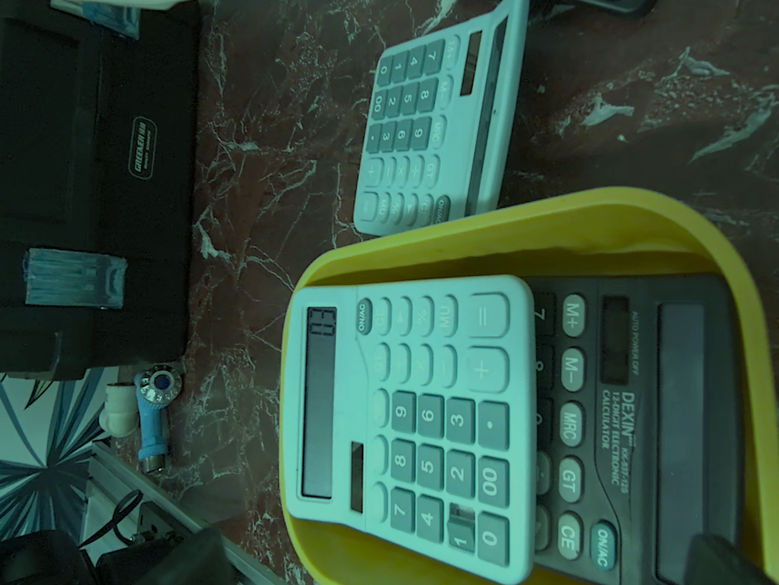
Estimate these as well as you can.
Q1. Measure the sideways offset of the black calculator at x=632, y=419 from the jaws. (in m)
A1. right by 0.069 metres

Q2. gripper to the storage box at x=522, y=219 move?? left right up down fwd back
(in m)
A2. right by 0.026 metres, up by 0.023 metres, forward by 0.121 metres

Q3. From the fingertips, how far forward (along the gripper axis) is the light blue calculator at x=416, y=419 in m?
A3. 0.119 metres

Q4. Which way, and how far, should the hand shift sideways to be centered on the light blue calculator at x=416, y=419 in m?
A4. left by 0.019 metres

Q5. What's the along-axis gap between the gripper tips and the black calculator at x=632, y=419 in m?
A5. 0.087 metres

